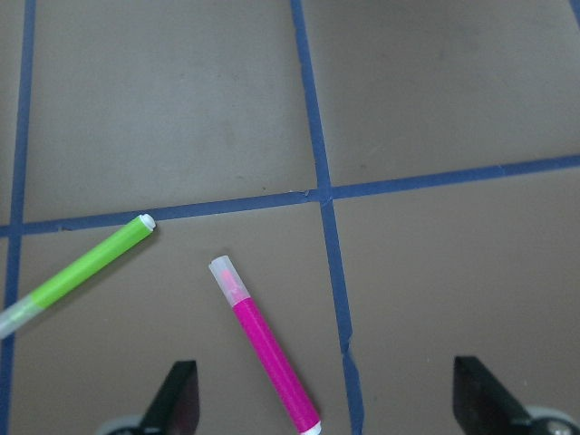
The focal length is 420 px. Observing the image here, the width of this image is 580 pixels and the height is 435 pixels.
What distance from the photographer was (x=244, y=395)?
0.285m

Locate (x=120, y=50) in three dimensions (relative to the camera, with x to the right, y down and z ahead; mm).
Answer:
(-148, -145, 366)

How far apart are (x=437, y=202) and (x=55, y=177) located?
0.298 meters

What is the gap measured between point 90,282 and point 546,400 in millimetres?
326

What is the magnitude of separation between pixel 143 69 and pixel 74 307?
0.202m

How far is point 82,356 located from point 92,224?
97 mm

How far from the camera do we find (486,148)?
1.071 ft

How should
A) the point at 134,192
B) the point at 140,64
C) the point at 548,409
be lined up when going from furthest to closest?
the point at 140,64 → the point at 134,192 → the point at 548,409

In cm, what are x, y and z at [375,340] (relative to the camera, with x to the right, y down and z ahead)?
(5.8, 8.5, 29.1)

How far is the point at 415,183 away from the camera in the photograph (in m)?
0.321

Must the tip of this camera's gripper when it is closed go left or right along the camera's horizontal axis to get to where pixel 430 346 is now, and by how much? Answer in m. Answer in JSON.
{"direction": "right", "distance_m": 0.083}

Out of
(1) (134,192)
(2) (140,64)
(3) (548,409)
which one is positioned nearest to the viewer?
(3) (548,409)

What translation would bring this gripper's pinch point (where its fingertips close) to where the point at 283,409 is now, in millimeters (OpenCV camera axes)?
(-18, 70, 122)

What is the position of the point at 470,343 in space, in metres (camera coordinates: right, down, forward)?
(0.122, 0.086, 0.288)

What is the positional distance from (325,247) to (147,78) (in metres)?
0.209

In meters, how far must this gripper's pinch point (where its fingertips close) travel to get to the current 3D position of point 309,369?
0.136

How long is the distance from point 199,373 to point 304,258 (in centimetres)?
10.8

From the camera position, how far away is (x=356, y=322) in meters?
0.295

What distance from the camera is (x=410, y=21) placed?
36.0cm

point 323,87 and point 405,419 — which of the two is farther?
point 323,87

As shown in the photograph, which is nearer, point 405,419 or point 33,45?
point 405,419

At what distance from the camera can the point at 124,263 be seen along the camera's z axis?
0.314m

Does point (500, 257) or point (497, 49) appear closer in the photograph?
point (500, 257)

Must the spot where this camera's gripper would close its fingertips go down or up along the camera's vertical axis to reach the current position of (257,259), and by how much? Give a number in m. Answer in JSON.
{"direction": "up", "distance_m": 0.027}

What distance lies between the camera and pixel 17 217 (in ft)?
1.073

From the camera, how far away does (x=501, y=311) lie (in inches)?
11.53

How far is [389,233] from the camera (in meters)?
0.311
